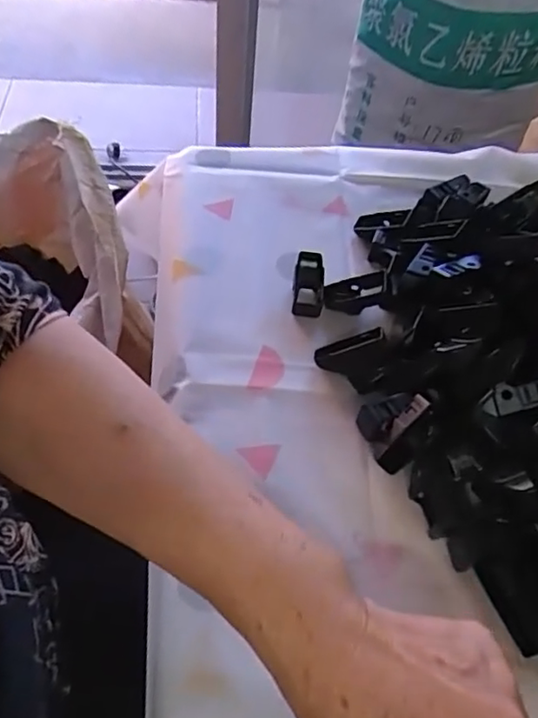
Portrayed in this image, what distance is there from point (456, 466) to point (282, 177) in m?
0.30

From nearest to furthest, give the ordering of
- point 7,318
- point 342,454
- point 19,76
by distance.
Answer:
1. point 7,318
2. point 342,454
3. point 19,76

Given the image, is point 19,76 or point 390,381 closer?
point 390,381

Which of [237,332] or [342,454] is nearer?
[342,454]

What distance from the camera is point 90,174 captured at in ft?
1.70

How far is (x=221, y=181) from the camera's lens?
20.57 inches

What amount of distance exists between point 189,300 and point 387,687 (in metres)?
0.29

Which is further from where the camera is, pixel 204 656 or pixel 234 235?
pixel 234 235

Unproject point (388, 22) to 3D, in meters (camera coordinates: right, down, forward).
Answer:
(0.187, -0.526, 0.919)

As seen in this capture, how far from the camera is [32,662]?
33.7cm

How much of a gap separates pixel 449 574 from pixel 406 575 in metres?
0.03

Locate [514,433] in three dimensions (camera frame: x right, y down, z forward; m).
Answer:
(0.142, 0.043, 0.346)

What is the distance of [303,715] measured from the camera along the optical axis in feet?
0.78

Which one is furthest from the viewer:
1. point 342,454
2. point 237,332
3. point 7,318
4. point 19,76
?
point 19,76

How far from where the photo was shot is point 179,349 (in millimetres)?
415

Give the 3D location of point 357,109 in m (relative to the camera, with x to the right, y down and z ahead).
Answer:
(0.159, -0.447, 1.058)

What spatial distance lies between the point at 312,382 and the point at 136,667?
24.4 cm

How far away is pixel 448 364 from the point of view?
38.2 cm

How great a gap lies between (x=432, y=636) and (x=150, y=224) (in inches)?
19.14

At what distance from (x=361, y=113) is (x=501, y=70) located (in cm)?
24.2

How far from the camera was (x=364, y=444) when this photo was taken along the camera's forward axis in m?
0.39

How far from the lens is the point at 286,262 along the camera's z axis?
1.556 ft

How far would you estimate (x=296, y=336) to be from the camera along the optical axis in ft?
1.44
